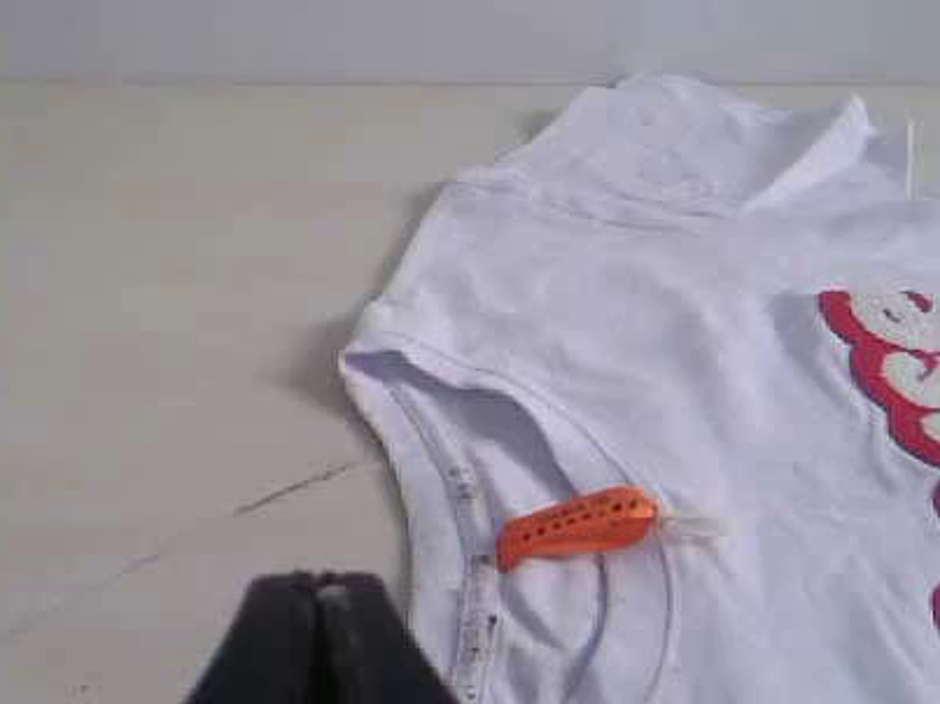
claw tip to the collar distance:
26.4 centimeters
